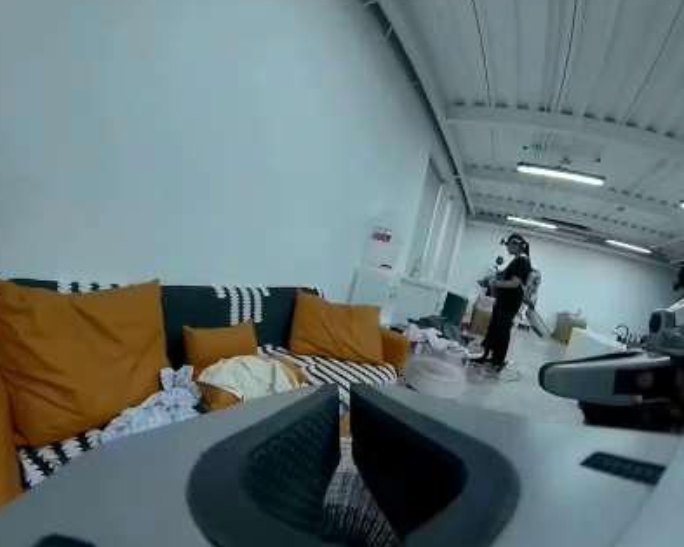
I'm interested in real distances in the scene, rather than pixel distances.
- Euclidean the spot at <392, 291>–the spot at <368, 157>: 1.1 m
- the spot at <107, 357> distance from lens: 0.5 m
- foreground pick, the spot at <368, 157> vs the spot at <585, 209>: The spot at <368, 157>
